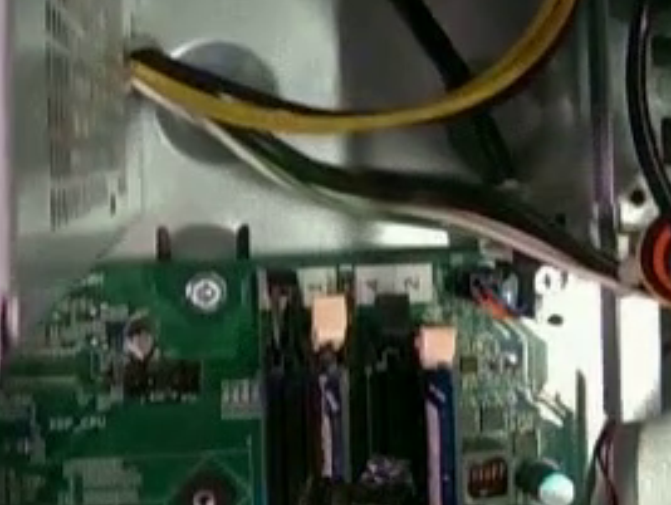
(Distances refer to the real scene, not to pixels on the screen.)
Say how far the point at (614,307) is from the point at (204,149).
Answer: about 0.10 metres
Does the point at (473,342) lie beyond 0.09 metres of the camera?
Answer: yes
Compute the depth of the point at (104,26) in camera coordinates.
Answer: about 0.14 metres
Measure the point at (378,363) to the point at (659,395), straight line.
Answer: about 0.07 metres
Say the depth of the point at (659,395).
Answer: about 0.23 metres
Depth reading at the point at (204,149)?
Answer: about 0.22 metres
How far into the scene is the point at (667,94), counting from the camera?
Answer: about 0.22 metres
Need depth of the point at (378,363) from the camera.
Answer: about 0.20 metres
